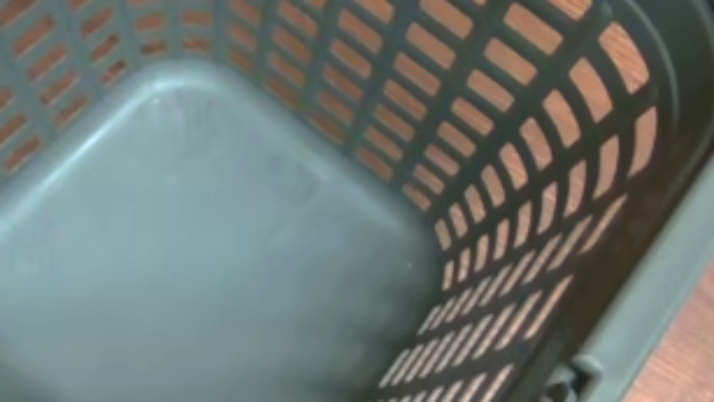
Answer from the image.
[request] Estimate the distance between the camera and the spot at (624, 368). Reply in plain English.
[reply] I'd say 7.2 inches.
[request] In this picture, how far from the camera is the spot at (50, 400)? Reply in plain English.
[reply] The camera is 15.8 inches from the spot at (50, 400).
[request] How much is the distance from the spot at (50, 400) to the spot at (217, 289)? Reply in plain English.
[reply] The distance is about 4.2 inches.
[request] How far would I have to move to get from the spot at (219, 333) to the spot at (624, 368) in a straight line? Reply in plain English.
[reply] approx 11.2 inches
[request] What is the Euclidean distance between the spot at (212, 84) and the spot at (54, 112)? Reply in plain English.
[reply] approx 3.9 inches
